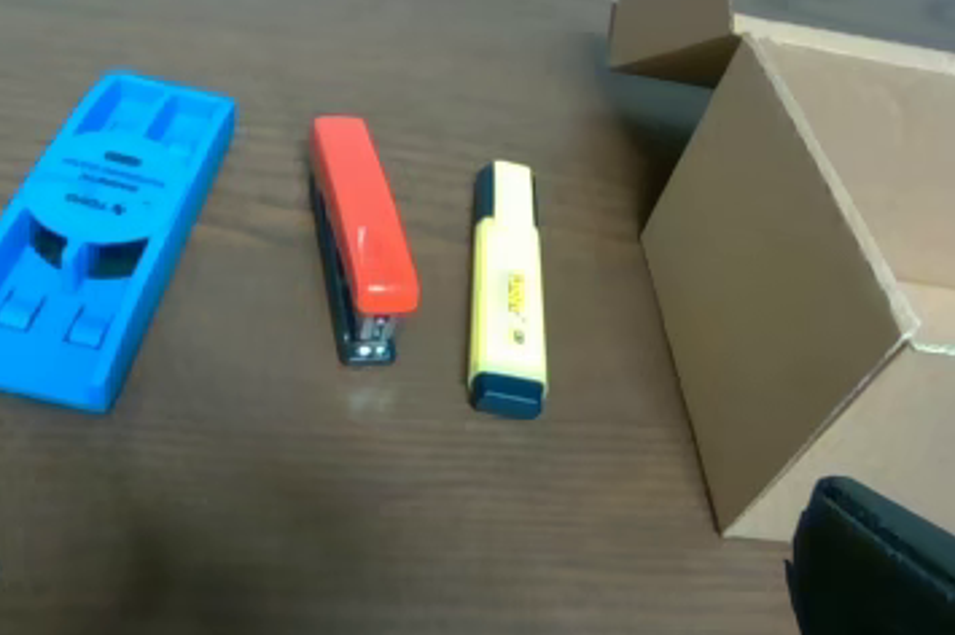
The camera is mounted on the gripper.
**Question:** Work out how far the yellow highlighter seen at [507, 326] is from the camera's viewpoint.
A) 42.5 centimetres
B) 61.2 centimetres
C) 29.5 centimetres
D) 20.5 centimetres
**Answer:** C

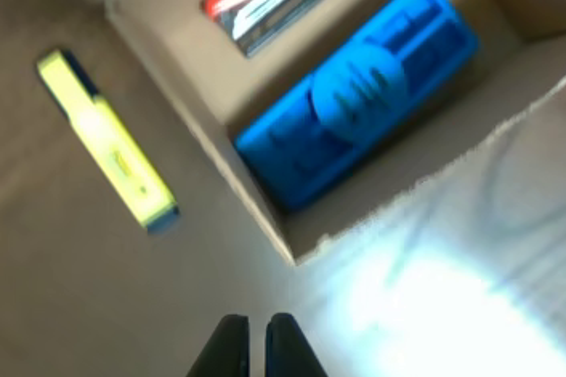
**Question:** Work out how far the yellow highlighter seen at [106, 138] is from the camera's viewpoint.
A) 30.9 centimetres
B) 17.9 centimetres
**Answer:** A

